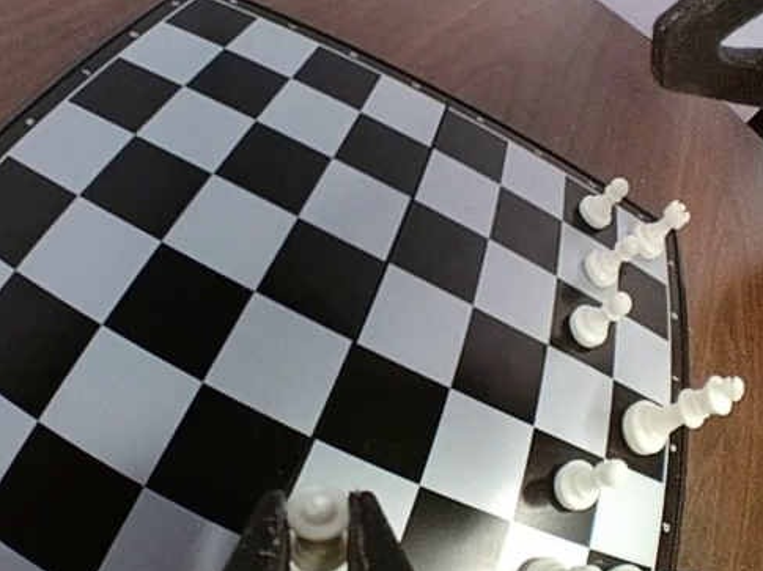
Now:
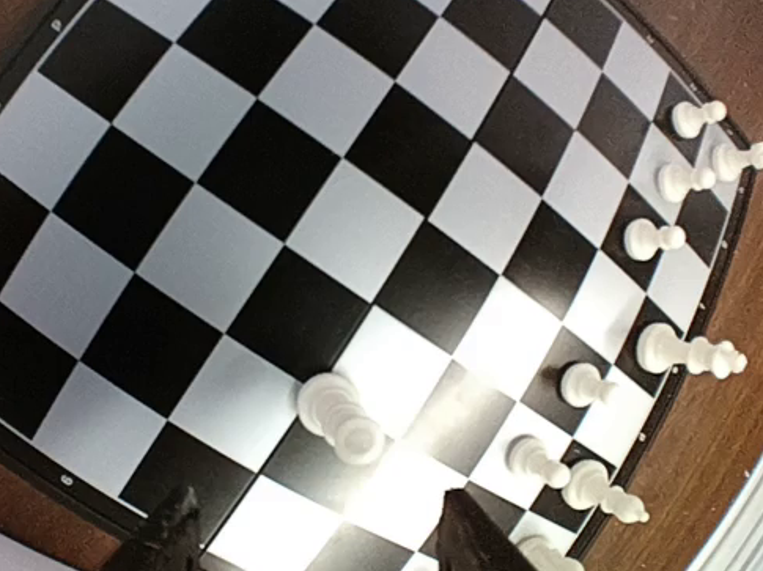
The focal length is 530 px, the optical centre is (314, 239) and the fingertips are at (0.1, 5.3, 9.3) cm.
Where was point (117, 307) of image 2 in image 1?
[18, 460]
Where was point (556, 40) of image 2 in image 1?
[449, 165]
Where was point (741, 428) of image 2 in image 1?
out of view
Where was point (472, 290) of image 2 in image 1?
[423, 408]
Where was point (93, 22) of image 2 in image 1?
[2, 179]
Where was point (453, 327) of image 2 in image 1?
[413, 452]
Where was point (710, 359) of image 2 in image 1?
[705, 402]
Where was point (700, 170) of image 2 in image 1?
[623, 241]
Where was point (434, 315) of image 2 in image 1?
[388, 441]
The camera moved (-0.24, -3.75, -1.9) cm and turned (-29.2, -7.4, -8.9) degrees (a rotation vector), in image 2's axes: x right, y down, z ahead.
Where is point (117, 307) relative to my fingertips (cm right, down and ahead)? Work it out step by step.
Same point in image 1: (18, 460)
Lens distortion: too large to triangulate
Depth by eye ≈ 14.6 cm
Right of the camera ≈ -5.7 cm
Down from the camera ≈ 2.0 cm
Offset = (right, down, depth) - fingertips = (-5.7, 2.0, 14.6) - (0.1, 5.3, 9.3) = (-5.8, -3.3, 5.3) cm
Is that point where the fingertips would close? no
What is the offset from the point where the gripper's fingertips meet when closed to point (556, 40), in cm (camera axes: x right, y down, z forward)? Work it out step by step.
Same point in image 1: (449, 165)
Lens distortion: too large to triangulate
Depth by eye ≈ 17.7 cm
Right of the camera ≈ 9.1 cm
Down from the camera ≈ -7.6 cm
Offset = (right, down, depth) - fingertips = (9.1, -7.6, 17.7) - (0.1, 5.3, 9.3) = (9.0, -12.9, 8.4) cm
Is that point where the fingertips would close? no
